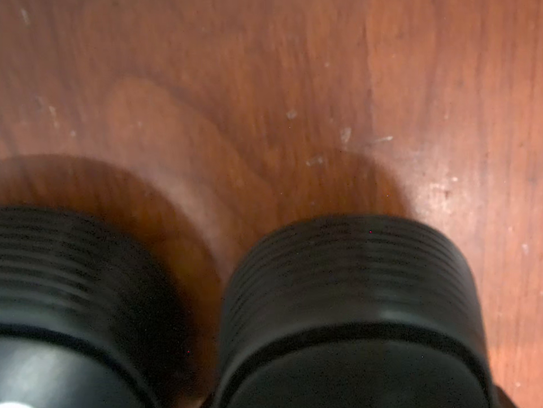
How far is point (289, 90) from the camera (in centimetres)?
8.8

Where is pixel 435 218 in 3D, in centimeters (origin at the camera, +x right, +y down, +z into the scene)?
(4.4, 0.4, 9.6)

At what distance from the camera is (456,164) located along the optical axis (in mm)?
91

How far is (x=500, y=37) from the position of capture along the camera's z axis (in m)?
0.08

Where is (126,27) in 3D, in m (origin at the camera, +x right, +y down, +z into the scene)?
(-0.029, -0.035, 0.087)

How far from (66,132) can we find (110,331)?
4.1 centimetres

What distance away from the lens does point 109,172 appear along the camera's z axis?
0.10 m

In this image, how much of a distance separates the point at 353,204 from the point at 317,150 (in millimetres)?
16

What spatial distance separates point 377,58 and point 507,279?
0.234ft

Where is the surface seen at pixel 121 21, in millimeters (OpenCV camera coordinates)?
(-30, -36, 87)

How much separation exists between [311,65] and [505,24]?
4.8 centimetres

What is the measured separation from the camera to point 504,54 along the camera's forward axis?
0.267 ft

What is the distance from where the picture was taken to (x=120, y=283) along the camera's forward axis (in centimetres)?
9.5

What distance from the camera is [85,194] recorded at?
9.9cm

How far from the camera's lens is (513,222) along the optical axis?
0.312 ft

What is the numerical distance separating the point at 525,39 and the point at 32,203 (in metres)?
0.12

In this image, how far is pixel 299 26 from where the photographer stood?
0.08 m

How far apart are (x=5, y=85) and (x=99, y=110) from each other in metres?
0.02
